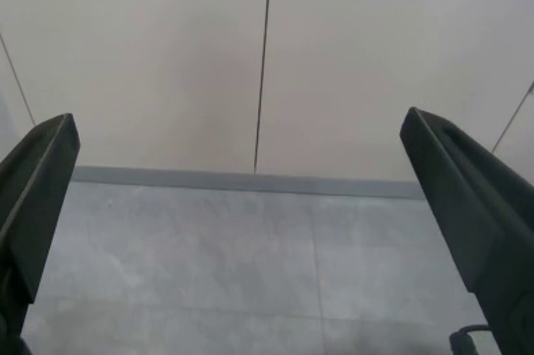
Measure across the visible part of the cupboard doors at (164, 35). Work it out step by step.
Actual size ≈ 40.4 cm
Opposite edges: (3, 35), (262, 35)
Size in the image = 262 - 3 = 259 px
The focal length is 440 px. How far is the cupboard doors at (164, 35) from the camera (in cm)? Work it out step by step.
Depth = focal length · actual size / size in the image = 440 · 40.4 / 259 = 68.6 cm
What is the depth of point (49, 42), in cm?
68.7
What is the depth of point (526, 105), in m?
0.692
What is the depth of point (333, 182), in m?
0.966
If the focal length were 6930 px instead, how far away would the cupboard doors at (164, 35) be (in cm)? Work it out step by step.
Depth = focal length · actual size / size in the image = 6930 · 40.4 / 259 = 1081.0 cm
